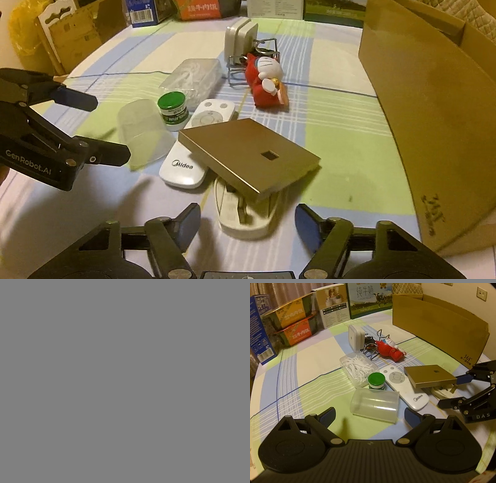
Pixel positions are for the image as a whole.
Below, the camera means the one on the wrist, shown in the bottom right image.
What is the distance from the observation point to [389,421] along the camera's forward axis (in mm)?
175

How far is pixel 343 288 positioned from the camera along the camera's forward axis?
13.80 inches

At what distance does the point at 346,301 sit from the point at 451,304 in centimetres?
45.4

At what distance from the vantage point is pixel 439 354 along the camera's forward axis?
0.287 metres

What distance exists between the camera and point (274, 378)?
26.2cm

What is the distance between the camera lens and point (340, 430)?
17.2 cm

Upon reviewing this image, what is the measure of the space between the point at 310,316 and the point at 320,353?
0.582 feet

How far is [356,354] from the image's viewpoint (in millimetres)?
266

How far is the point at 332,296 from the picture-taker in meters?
0.352

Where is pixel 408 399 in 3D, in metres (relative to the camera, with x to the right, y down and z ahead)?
(0.064, 0.032, 0.188)

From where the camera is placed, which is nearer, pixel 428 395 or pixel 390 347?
pixel 428 395

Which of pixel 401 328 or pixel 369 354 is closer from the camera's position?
pixel 369 354

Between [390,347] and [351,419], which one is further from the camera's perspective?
[390,347]

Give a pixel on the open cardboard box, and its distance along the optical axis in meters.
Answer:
[442,329], 0.254 meters

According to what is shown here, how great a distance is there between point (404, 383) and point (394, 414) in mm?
66

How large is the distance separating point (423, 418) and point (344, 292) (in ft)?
1.683

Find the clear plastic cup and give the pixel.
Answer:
(375, 404)

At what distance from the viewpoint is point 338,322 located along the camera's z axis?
45.3cm

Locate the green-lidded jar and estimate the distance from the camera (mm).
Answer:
[376,381], 198 mm

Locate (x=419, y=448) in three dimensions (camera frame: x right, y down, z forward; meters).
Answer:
(0.027, 0.037, 0.051)
